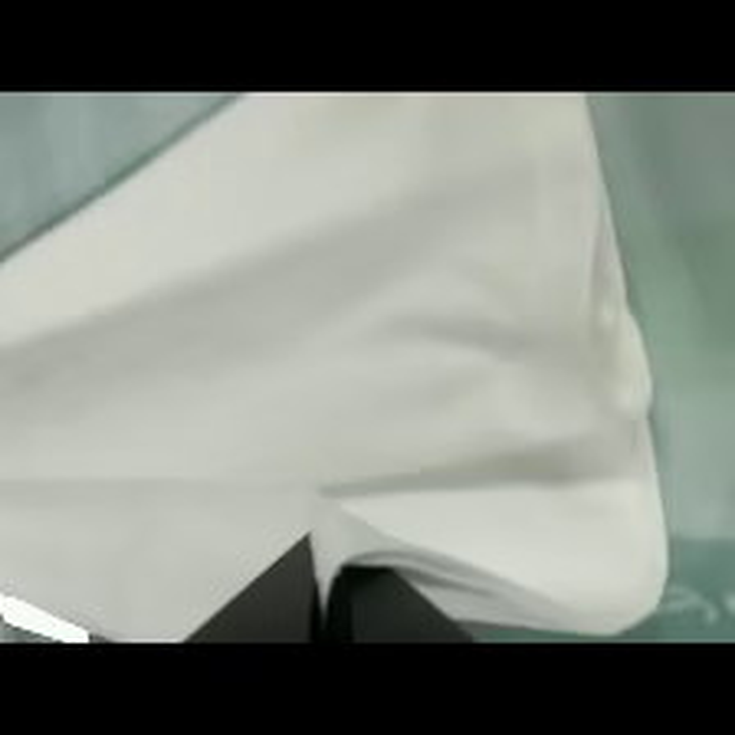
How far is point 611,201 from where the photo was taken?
214mm

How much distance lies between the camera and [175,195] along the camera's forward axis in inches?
13.04

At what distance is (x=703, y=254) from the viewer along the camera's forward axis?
0.202 metres

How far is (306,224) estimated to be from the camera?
11.20 inches

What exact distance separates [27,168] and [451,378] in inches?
10.98

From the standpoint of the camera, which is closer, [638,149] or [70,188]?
[638,149]

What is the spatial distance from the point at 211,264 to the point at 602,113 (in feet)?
0.553

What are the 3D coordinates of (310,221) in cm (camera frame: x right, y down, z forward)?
(-0.3, -7.0, 28.3)

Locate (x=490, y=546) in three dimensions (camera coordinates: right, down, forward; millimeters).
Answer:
(60, 48, 262)

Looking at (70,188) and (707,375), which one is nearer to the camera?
(707,375)

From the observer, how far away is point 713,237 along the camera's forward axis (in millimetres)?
200

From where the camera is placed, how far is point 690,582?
0.731 feet

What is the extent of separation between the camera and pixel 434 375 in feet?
0.860

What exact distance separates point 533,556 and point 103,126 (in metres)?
0.271

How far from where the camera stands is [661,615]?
0.758 ft

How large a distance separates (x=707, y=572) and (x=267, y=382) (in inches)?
6.85

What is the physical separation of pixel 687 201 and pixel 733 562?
10.2 cm

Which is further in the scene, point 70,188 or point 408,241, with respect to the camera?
point 70,188

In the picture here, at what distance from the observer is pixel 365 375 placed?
11.09 inches

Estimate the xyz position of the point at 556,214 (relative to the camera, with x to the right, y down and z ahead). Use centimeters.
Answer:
(7.1, -5.8, 22.5)

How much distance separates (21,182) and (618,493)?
342mm
